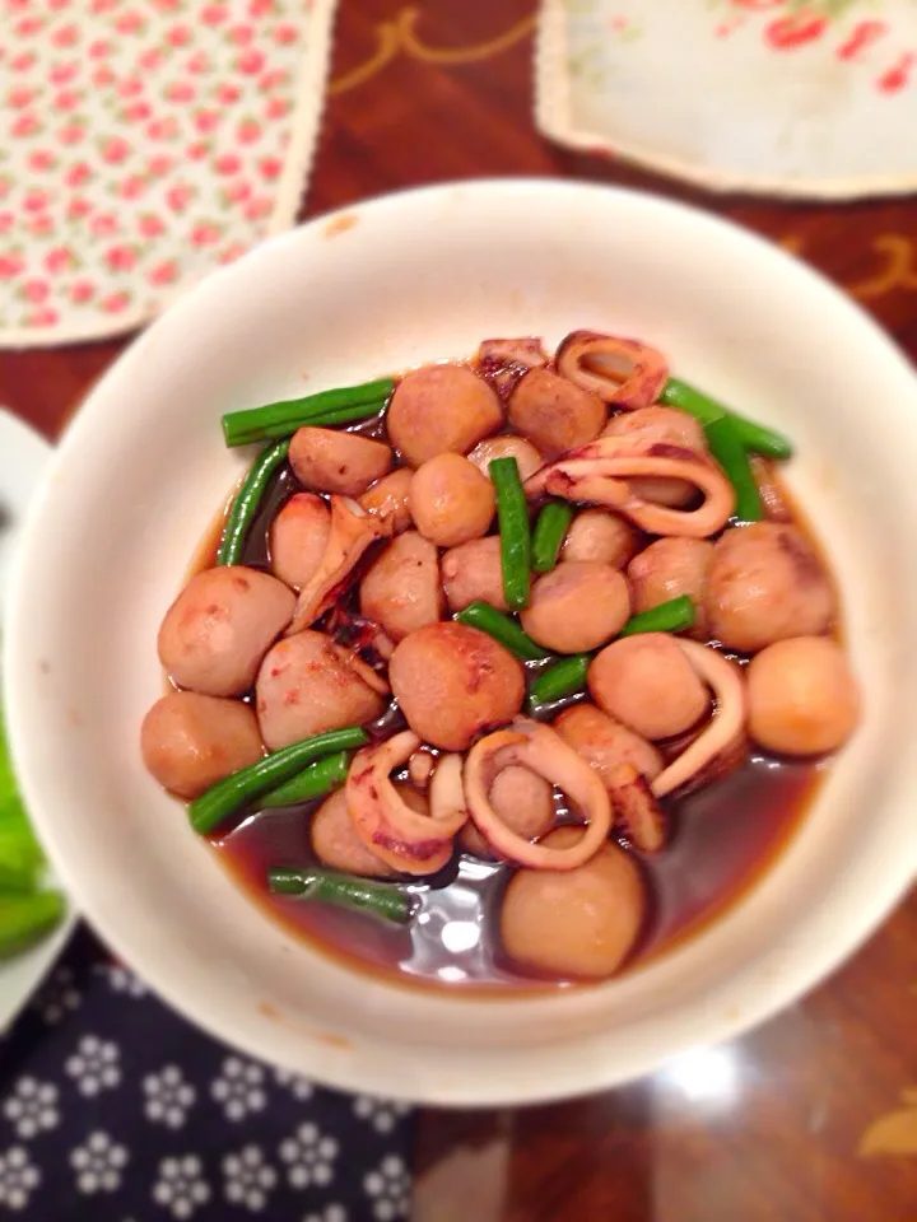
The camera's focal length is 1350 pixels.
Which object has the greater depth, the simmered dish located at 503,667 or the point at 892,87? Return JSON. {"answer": "point at 892,87"}
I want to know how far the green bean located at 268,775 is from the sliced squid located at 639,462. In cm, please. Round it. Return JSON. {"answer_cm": 13}
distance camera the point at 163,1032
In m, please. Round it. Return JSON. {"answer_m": 0.39}
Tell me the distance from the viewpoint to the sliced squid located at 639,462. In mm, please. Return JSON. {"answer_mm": 350}
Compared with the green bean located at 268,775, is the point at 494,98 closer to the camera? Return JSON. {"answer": false}
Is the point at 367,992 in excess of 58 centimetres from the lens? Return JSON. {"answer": false}
